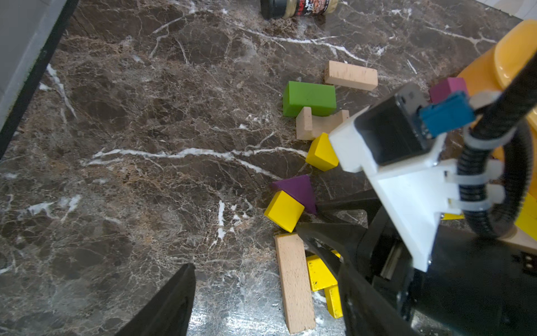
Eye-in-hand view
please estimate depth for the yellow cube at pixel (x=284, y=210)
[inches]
The yellow cube at pixel (x=284, y=210) sits about 7.8 in away.
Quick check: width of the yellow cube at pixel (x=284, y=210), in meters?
I'd estimate 0.034 m.
